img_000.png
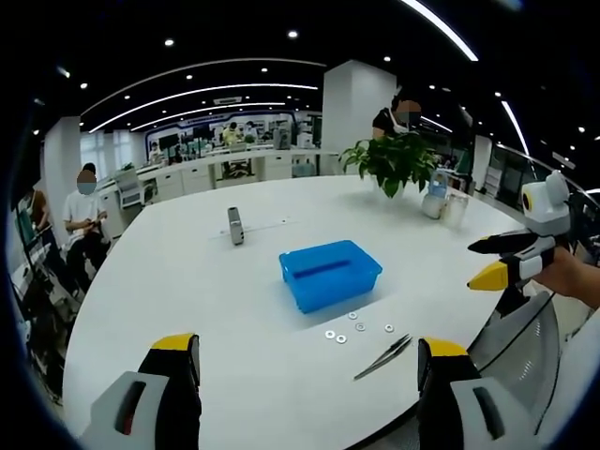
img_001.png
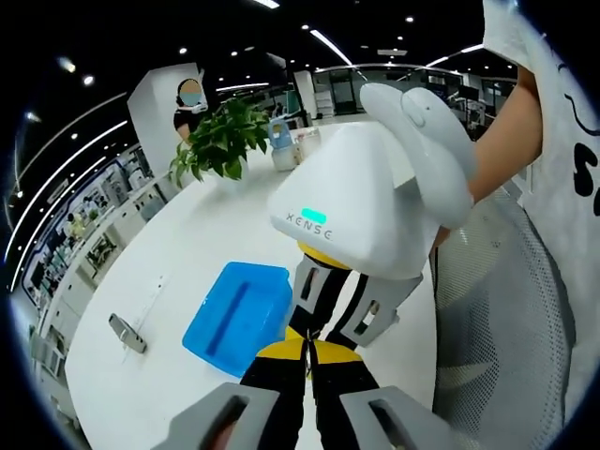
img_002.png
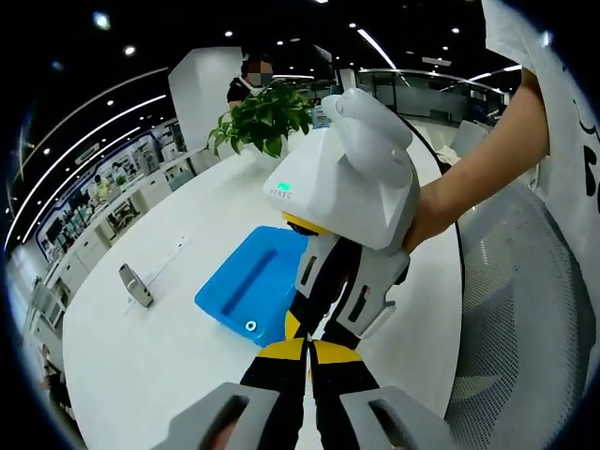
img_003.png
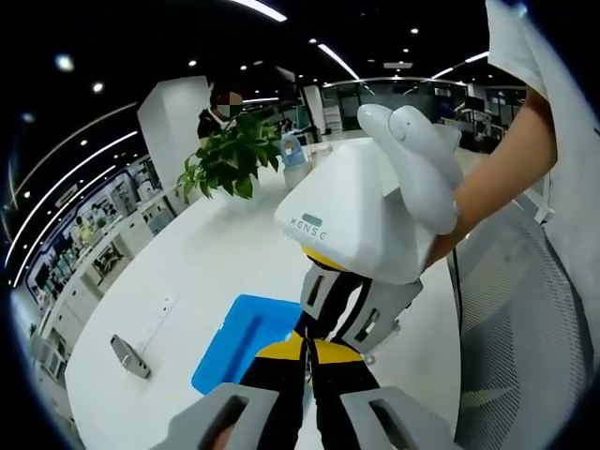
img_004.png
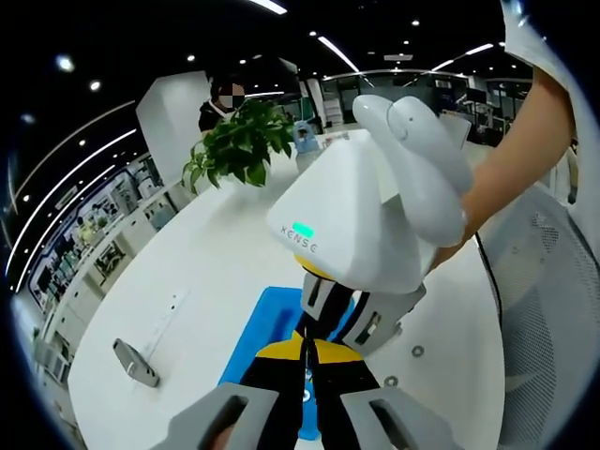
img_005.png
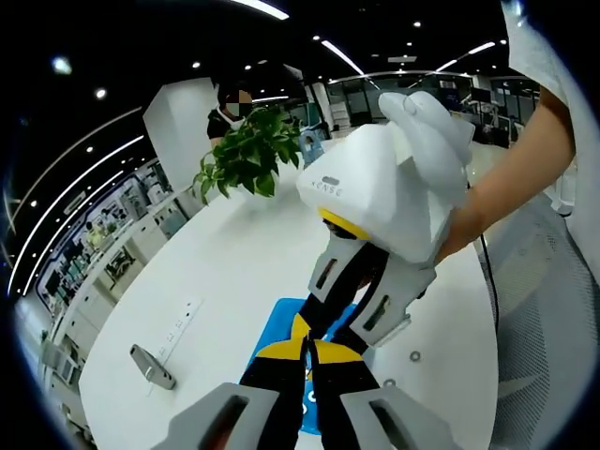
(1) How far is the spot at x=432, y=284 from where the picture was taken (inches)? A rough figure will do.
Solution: Approx. 11 inches.
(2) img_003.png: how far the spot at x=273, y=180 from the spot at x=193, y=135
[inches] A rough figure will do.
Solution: Approx. 92 inches.
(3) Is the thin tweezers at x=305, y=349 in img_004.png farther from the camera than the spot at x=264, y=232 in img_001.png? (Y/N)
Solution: N.
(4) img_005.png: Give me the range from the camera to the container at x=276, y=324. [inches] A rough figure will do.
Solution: Approx. 11 inches.
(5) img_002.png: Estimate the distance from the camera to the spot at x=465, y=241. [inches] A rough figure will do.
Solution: Approx. 11 inches.
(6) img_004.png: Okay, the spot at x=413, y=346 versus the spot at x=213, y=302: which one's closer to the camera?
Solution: The spot at x=413, y=346.
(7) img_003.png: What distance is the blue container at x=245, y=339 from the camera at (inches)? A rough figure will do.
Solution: Approx. 11 inches.
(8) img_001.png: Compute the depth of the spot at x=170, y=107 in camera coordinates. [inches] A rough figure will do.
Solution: Approx. 68 inches.
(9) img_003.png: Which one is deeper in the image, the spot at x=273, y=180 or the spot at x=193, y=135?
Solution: The spot at x=193, y=135.
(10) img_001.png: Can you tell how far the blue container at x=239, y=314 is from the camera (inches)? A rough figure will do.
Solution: Approx. 12 inches.
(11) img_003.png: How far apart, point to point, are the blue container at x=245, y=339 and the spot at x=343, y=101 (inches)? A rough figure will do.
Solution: Approx. 234 inches.
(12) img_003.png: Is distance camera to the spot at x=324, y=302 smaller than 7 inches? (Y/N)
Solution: Y.
